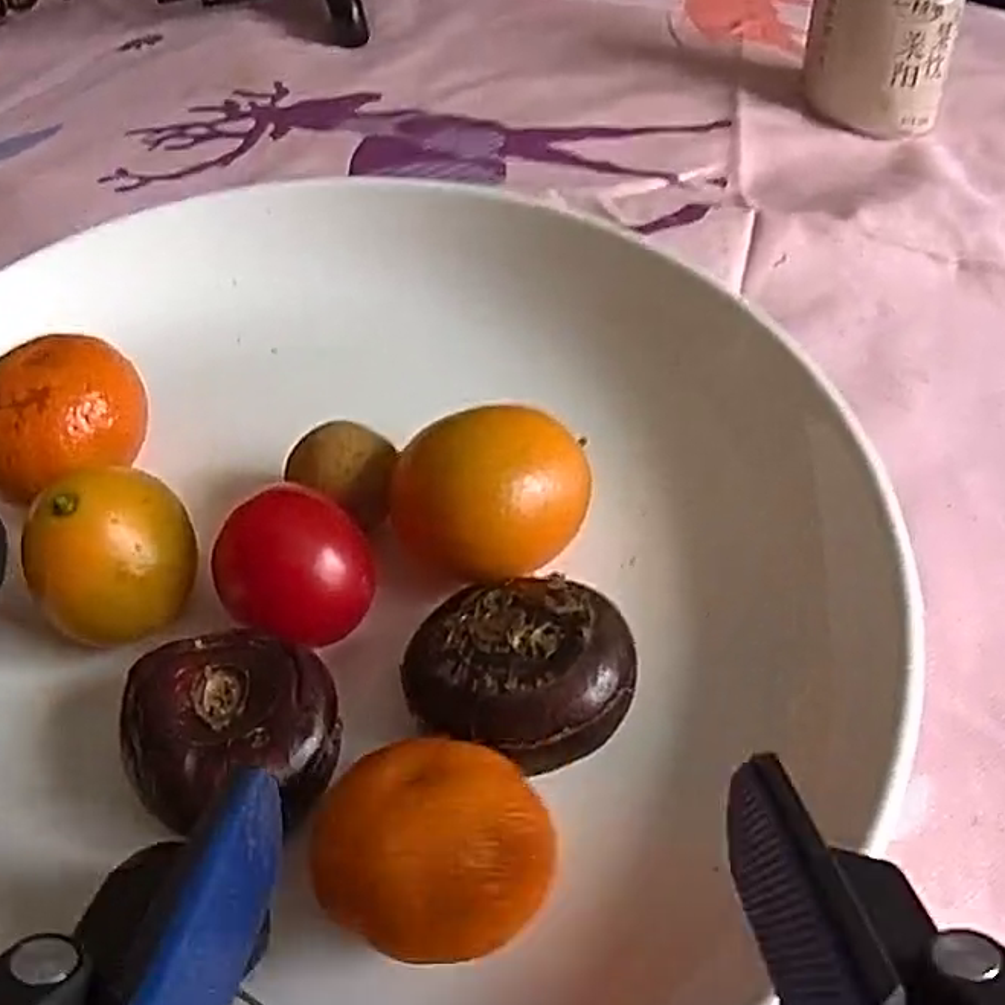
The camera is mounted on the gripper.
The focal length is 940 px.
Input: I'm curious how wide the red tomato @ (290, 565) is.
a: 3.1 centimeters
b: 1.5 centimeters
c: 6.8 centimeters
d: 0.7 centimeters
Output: a
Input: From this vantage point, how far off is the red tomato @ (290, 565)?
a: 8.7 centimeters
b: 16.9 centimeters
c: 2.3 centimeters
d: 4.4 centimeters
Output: b
